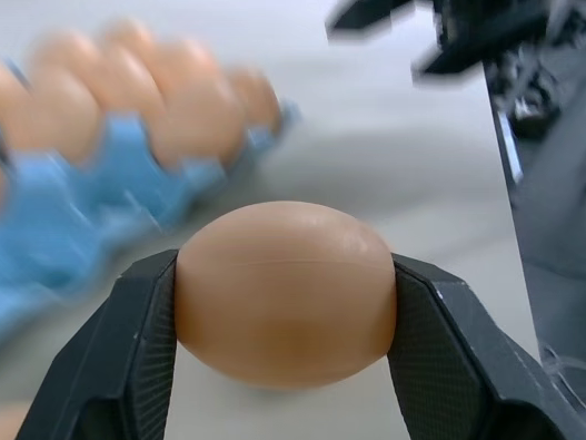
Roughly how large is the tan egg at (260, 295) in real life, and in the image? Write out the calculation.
Physical size ≈ 4.5 cm
Endpoints: (175, 295), (396, 295)
Size in pixels = 396 − 175 = 221 px
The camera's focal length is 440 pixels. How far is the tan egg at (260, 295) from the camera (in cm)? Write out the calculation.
Distance = focal length × physical size ÷ size in pixels = 440 × 4.5 ÷ 221 = 9.0 cm
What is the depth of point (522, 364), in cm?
6.2
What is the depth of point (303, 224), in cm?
8.8
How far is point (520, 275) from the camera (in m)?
0.213
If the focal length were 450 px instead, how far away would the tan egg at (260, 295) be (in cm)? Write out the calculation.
Distance = focal length × physical size ÷ size in pixels = 450 × 4.5 ÷ 221 = 9.2 cm
